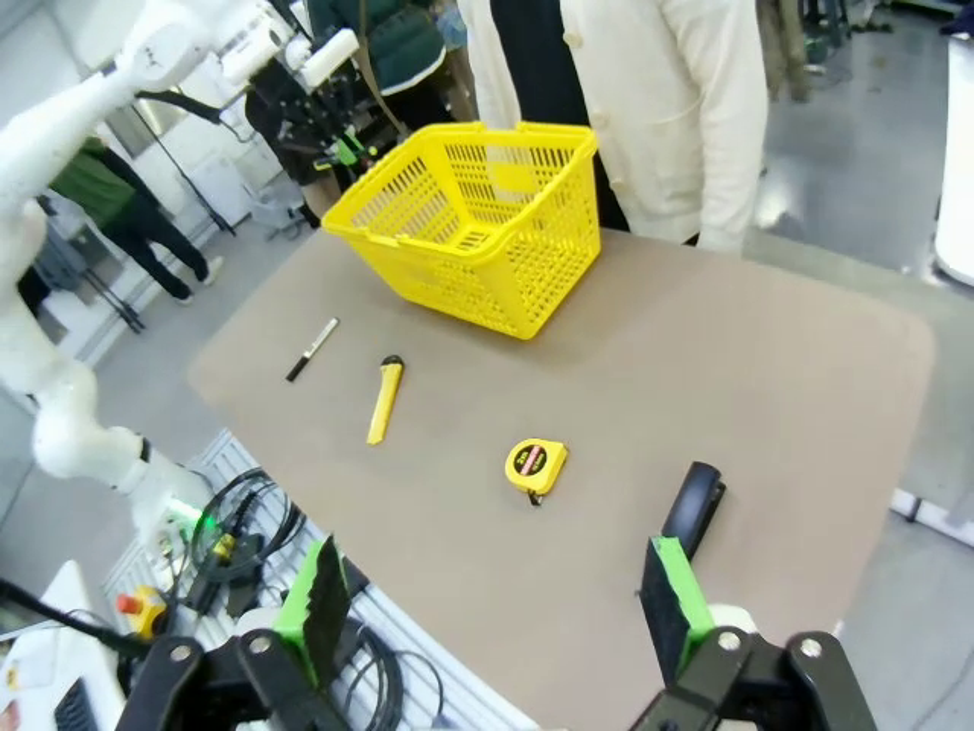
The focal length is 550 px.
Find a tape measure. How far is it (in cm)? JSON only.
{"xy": [533, 468], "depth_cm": 58.0}
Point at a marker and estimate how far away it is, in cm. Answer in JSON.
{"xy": [309, 354], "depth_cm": 98.2}
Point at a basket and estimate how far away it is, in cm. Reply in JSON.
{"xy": [475, 220], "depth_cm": 89.2}
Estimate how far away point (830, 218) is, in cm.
170.5
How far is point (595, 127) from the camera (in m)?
0.66
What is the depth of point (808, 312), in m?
0.56
